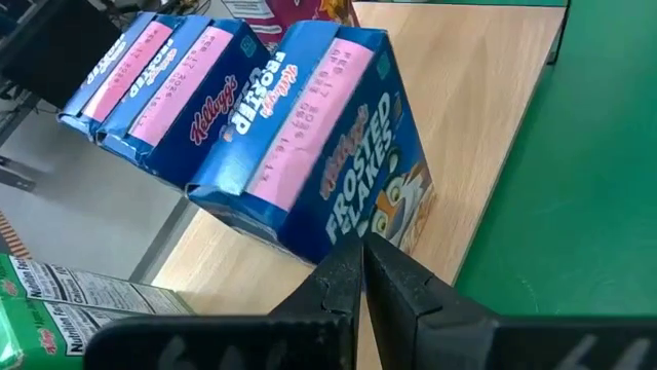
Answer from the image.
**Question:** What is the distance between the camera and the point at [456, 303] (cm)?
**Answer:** 6.2 centimetres.

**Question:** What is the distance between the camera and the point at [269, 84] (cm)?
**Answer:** 9.9 centimetres.

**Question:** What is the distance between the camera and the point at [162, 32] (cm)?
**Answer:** 15.3 centimetres.

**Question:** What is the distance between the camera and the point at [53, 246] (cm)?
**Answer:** 180.3 centimetres.

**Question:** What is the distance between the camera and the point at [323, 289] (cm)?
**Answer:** 6.7 centimetres.

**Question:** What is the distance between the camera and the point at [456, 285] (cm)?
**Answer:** 21.2 centimetres.

